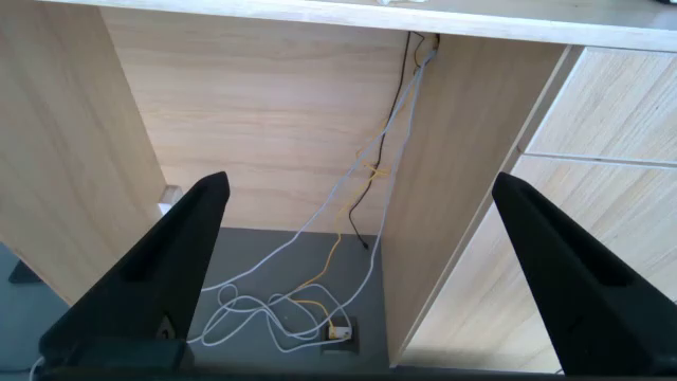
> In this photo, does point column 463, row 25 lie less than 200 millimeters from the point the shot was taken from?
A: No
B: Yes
A: No
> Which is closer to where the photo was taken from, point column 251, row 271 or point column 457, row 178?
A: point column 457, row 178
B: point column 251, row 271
A: point column 457, row 178
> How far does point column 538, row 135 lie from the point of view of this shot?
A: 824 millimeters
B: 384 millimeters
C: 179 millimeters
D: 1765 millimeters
B: 384 millimeters
